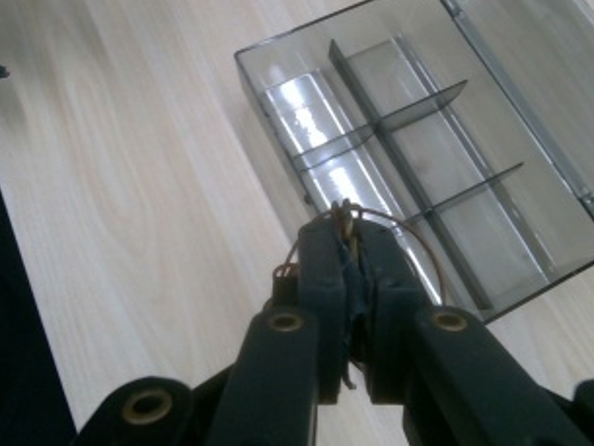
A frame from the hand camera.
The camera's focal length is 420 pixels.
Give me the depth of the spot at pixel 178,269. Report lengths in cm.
Roughly 24.4 cm.
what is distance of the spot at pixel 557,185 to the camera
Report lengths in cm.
The spot at pixel 557,185 sits about 25.6 cm away.
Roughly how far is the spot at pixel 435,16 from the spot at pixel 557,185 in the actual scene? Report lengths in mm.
139 mm
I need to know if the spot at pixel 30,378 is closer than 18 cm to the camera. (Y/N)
N
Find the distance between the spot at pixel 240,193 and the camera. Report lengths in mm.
256 mm or so.
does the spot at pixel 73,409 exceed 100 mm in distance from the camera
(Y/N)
Y
